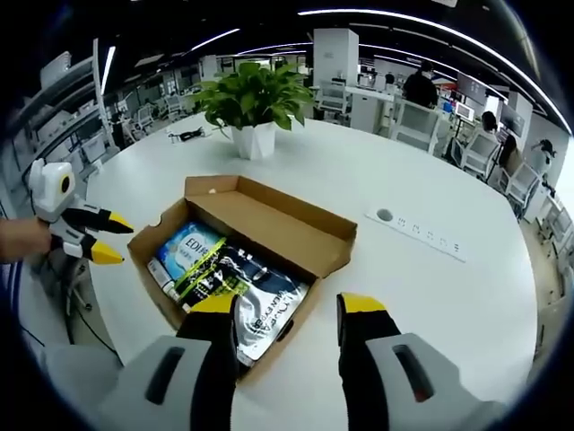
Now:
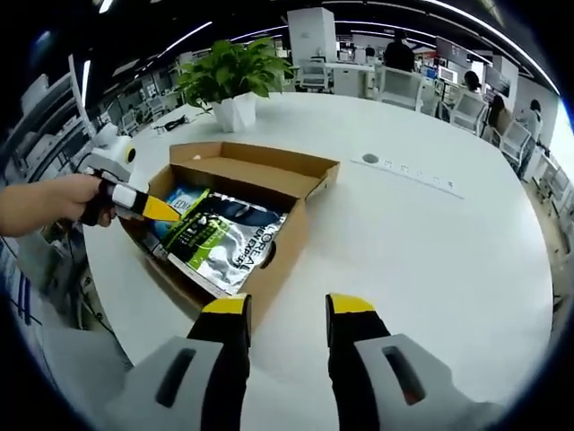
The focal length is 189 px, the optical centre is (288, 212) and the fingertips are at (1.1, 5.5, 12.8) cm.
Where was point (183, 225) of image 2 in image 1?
[198, 276]
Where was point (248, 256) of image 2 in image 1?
[265, 323]
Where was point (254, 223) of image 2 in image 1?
[271, 289]
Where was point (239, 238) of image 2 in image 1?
[257, 303]
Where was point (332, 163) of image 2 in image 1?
[350, 226]
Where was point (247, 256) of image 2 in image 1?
[263, 322]
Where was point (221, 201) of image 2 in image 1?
[237, 256]
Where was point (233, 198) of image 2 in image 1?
[251, 256]
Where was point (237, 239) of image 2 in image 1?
[254, 304]
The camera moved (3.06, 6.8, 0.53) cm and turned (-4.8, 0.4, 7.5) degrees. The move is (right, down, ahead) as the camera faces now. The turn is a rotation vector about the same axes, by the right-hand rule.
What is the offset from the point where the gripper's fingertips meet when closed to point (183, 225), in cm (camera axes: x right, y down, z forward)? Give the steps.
Match in image 1: (198, 276)
Lens distortion: too large to triangulate
Estimated depth ≈ 23.8 cm
Right of the camera ≈ -14.8 cm
Down from the camera ≈ 1.9 cm
From the fingertips = (right, down, depth) - fingertips = (-14.8, 1.9, 23.8) - (1.1, 5.5, 12.8) = (-15.9, -3.6, 11.0) cm
Is that point where the fingertips would close? no
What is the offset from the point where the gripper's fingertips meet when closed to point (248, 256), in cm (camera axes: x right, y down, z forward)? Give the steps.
Match in image 1: (265, 323)
Lens distortion: too large to triangulate
Estimated depth ≈ 19.7 cm
Right of the camera ≈ -4.2 cm
Down from the camera ≈ 4.8 cm
From the fingertips = (right, down, depth) - fingertips = (-4.2, 4.8, 19.7) - (1.1, 5.5, 12.8) = (-5.3, -0.7, 6.9) cm
Is that point where the fingertips would close? no
